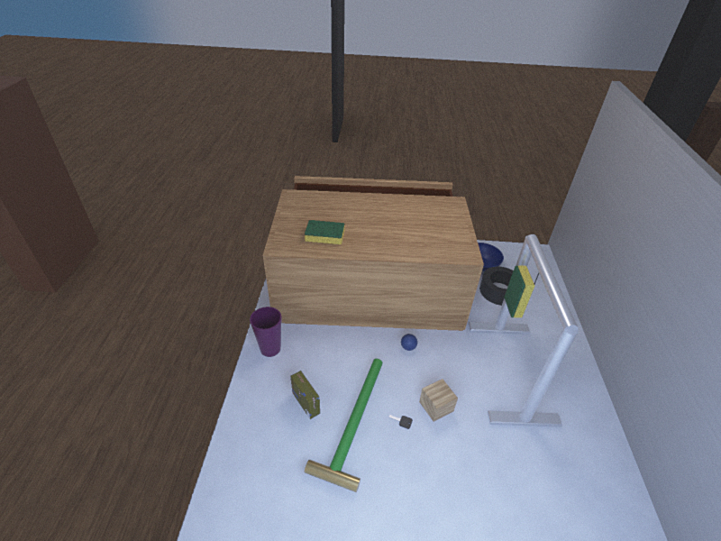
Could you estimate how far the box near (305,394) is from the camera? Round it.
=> about 96 cm
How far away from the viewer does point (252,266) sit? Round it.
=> about 228 cm
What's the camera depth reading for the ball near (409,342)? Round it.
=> about 111 cm
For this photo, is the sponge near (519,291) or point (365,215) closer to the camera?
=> the sponge near (519,291)
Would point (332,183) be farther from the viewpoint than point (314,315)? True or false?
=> true
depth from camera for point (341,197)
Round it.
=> about 125 cm
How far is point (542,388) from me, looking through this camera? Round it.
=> about 90 cm
